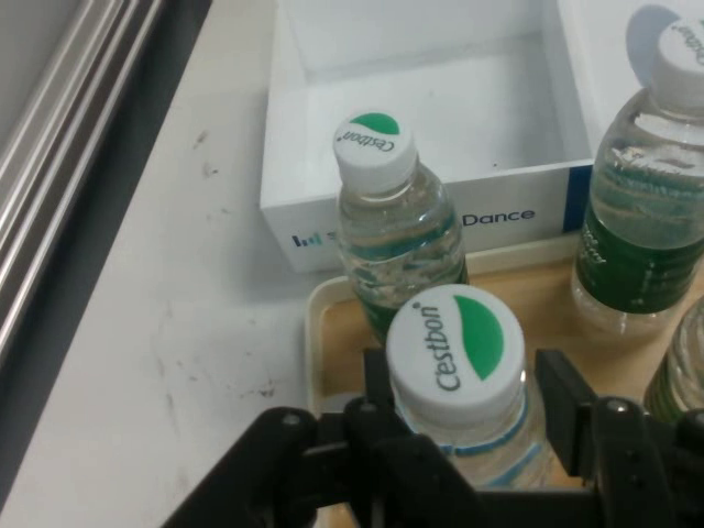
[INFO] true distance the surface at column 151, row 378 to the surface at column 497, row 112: 30.8 centimeters
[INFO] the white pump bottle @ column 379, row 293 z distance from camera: white pump bottle not visible
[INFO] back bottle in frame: yes
